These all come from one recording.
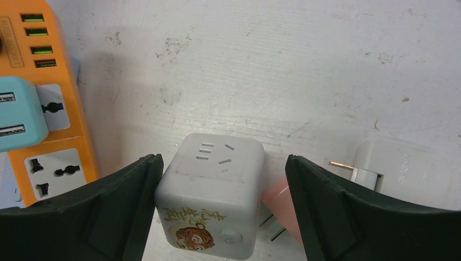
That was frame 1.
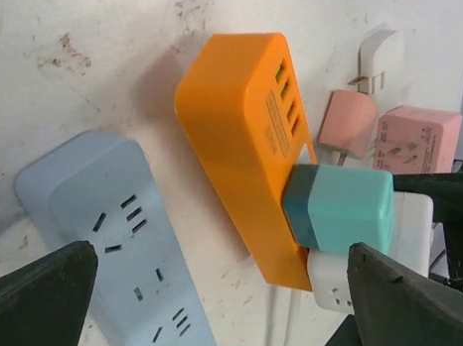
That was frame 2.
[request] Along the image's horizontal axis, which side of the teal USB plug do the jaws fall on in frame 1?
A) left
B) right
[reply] B
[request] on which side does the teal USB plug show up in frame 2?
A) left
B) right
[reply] B
